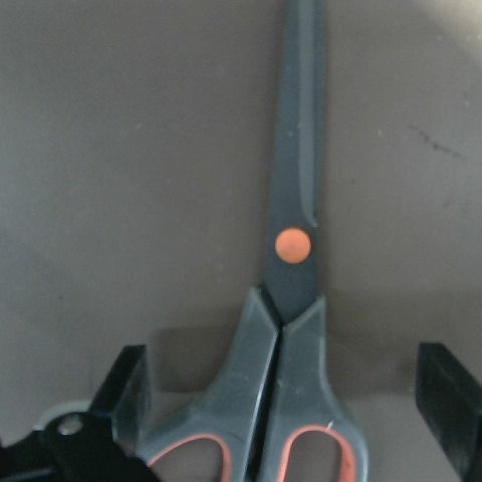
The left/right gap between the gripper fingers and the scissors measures 0.2 inches left.
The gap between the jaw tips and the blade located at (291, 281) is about 1.4 inches.
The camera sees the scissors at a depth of 5.6 inches.
